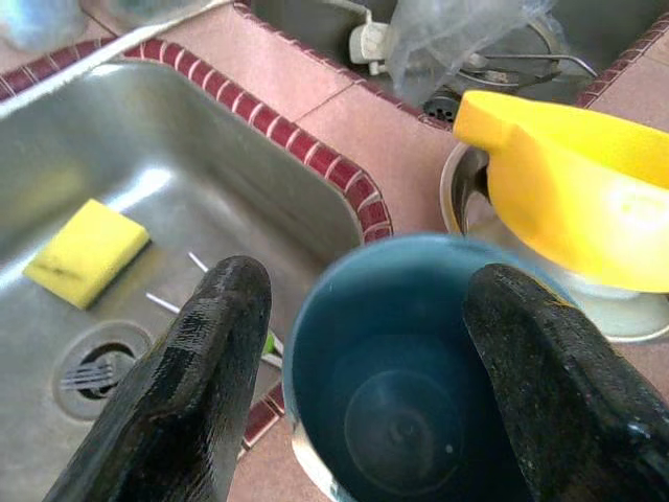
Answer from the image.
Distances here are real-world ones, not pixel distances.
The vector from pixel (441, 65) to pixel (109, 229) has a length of 41 cm.
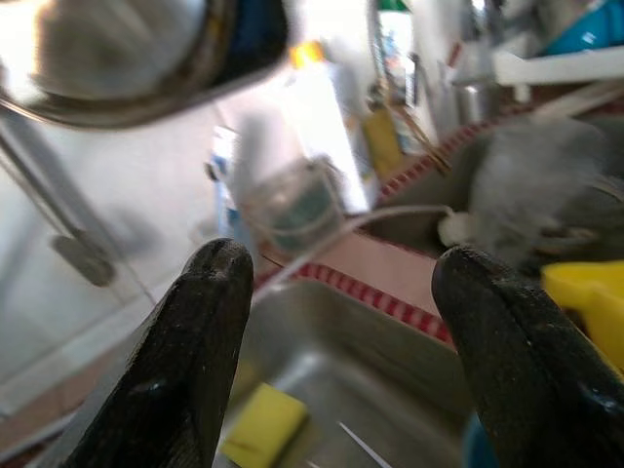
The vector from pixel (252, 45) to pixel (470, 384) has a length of 47 cm.
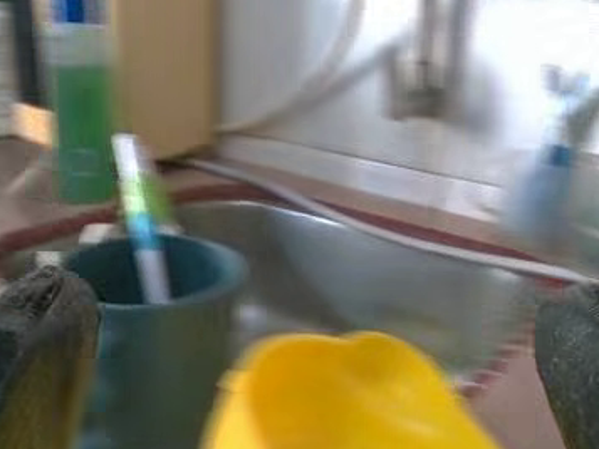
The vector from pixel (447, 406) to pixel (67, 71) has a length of 52 cm.
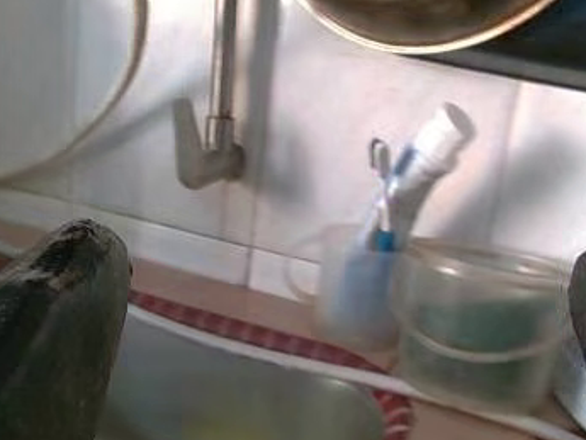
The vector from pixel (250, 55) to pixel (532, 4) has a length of 23 cm.
